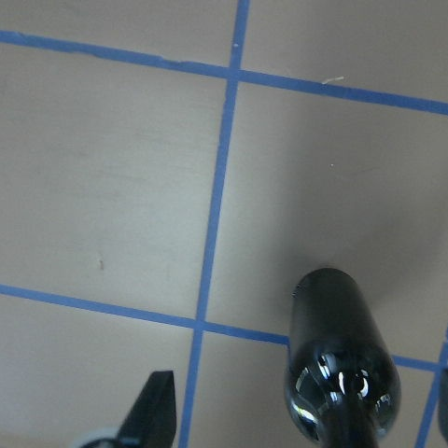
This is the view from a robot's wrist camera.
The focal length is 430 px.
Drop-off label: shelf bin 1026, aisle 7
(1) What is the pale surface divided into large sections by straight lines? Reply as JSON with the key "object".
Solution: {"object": "tiles"}
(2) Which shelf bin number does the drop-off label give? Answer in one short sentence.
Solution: The label gives shelf bin 1026.
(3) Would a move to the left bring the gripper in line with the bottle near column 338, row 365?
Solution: no
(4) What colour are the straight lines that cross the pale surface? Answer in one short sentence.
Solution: The lines are blue.
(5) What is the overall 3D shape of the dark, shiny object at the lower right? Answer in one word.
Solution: Cylinder
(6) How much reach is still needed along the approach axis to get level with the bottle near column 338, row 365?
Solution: 9.3 cm
